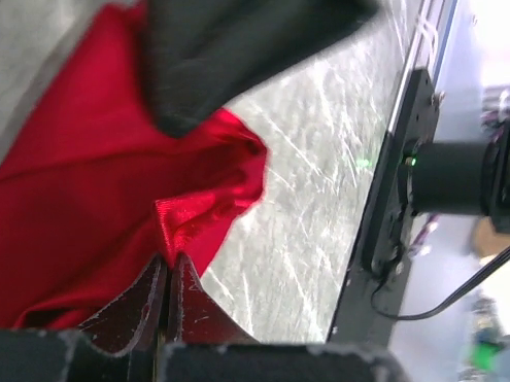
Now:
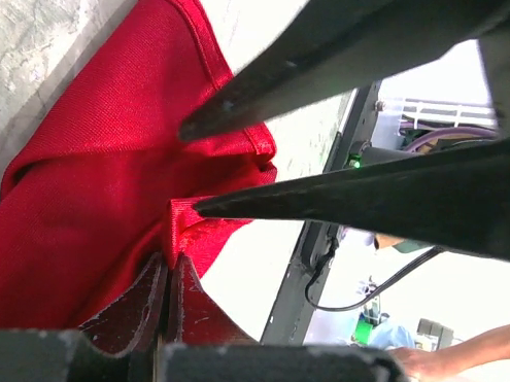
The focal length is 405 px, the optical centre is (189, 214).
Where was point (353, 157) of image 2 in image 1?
[408, 154]
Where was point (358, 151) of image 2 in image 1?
[412, 149]
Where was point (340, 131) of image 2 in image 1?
[390, 130]
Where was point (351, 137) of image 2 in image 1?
[404, 135]
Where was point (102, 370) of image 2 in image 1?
on the gripper
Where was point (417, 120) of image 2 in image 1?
[503, 110]
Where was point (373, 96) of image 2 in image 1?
[426, 90]
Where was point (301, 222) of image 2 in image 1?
[354, 227]
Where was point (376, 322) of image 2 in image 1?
[499, 345]
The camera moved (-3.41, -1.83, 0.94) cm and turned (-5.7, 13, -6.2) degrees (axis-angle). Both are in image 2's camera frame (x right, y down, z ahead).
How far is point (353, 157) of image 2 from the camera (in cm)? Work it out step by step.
In image 1: (408, 154)
Lens distortion: small
With the camera's turn undone = (408, 154) rotated by (5.7, -13, 6.2) degrees = (310, 137)
Shift in x = 310 - 353 = -43 px
Pixels from centre = 310 - 189 = 121 px
Depth = (focal length · move right - pixels from centre · move ahead) / shift = (405 · (-3.41) - 121 · 0.94) / (-43) = (-1381.05 - 113.74) / (-43) = -1494.79 / (-43) = 34.8 cm
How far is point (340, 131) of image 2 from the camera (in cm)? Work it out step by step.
In image 1: (390, 130)
Lens distortion: small
With the camera's turn undone = (390, 130) rotated by (5.7, -13, 6.2) degrees = (298, 112)
Shift in x = 298 - 340 = -42 px
Pixels from centre = 298 - 189 = 109 px
Depth = (focal length · move right - pixels from centre · move ahead) / shift = (405 · (-3.41) - 109 · 0.94) / (-42) = (-1381.05 - 102.46) / (-42) = -1483.51 / (-42) = 35.3 cm
